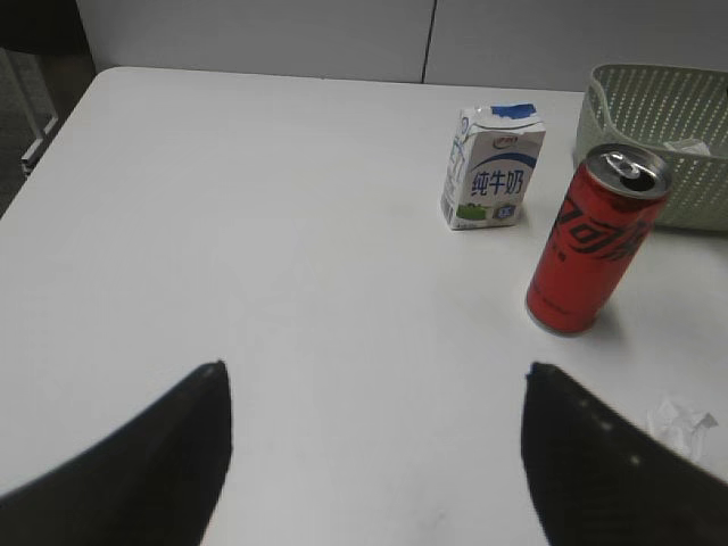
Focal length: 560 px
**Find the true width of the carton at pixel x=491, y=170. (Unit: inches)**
2.7

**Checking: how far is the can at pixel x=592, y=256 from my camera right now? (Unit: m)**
0.367

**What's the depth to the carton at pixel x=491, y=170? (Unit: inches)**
18.0

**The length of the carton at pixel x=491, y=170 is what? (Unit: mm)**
107

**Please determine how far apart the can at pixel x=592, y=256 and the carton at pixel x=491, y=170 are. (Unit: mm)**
123

